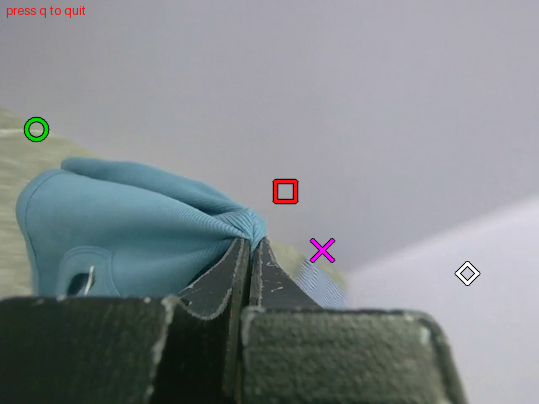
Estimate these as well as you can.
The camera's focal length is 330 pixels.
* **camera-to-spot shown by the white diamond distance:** 840 millimeters
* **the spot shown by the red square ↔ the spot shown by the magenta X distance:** 311 millimeters
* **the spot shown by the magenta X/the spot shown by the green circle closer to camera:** The spot shown by the green circle
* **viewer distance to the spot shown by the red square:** 792 millimeters
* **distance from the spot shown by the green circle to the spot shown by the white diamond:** 1037 millimeters
